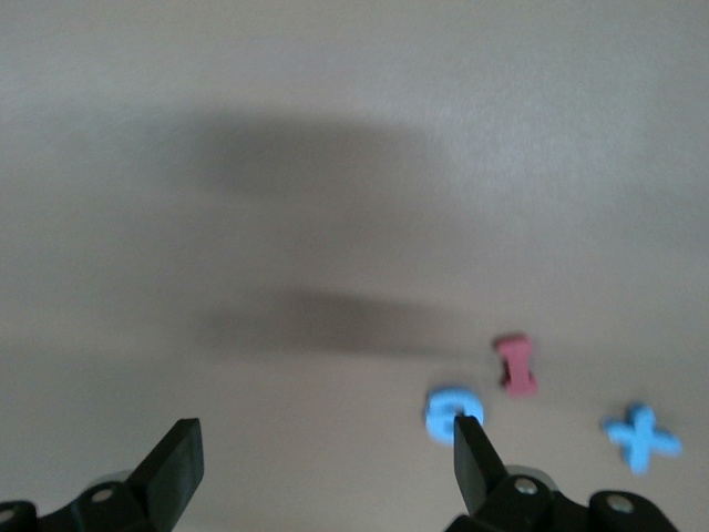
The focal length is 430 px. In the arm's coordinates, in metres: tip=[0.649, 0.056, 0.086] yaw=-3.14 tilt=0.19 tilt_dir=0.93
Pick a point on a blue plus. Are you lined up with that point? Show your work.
Blue plus: pixel (641, 436)
Where the gripper would land: (352, 338)
Gap right in the picture ≈ 0.159 m
Gap up in the picture ≈ -0.050 m
Picture right, in the arm's axes = (cos(yaw), sin(yaw)) = (cos(-3.14), sin(-3.14)) = (-1.000, -0.002)
Picture up, in the arm's axes = (-sin(yaw), cos(yaw)) = (0.002, -1.000)
Move = gap right × picture right + gap up × picture up = 0.159 × (-1.000, -0.002) + (-0.050) × (0.002, -1.000) = (-0.159, 0.050) m
Goal = tip + move = (0.649, 0.056) + (-0.159, 0.050) = (0.490, 0.106) m
Distance to move = √((-0.159)² + 0.050²) = 0.167 m
Lined up (within 0.02 m)? 0.167 ≥ 0.02, so no
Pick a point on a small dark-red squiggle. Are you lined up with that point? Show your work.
Small dark-red squiggle: pixel (516, 364)
Where the gripper would land: (352, 338)
Gap right in the picture ≈ 0.088 m
Gap up in the picture ≈ -0.009 m
Picture right, in the arm's axes = (cos(yaw), sin(yaw)) = (cos(-3.14), sin(-3.14)) = (-1.000, -0.002)
Picture up, in the arm's axes = (-sin(yaw), cos(yaw)) = (0.002, -1.000)
Move = gap right × picture right + gap up × picture up = 0.088 × (-1.000, -0.002) + (-0.009) × (0.002, -1.000) = (-0.088, 0.009) m
Goal = tip + move = (0.649, 0.056) + (-0.088, 0.009) = (0.561, 0.065) m
Distance to move = √((-0.088)² + 0.009²) = 0.088 m
Lined up (within 0.02 m)? 0.088 ≥ 0.02, so no
